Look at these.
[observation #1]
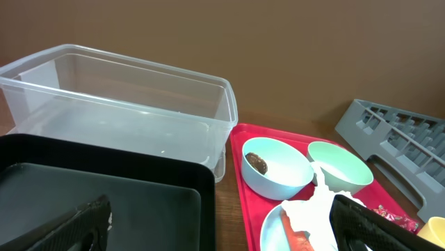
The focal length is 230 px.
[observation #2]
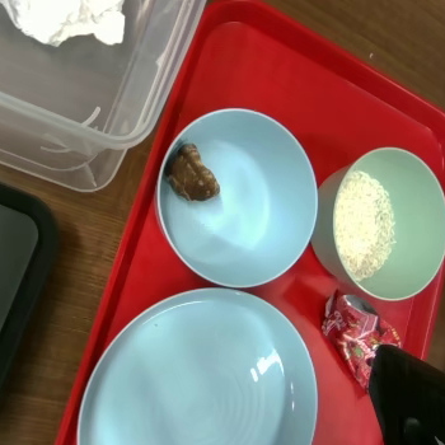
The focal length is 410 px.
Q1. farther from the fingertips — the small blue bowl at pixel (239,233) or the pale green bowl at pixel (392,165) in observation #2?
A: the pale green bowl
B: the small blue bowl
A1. A

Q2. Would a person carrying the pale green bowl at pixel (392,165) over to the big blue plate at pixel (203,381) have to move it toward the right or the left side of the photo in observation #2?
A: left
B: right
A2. A

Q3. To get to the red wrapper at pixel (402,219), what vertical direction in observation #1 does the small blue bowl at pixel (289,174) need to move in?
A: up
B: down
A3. B

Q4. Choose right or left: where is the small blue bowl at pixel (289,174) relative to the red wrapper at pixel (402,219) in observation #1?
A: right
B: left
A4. B

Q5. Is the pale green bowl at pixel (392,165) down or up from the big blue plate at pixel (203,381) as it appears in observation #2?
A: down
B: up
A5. B

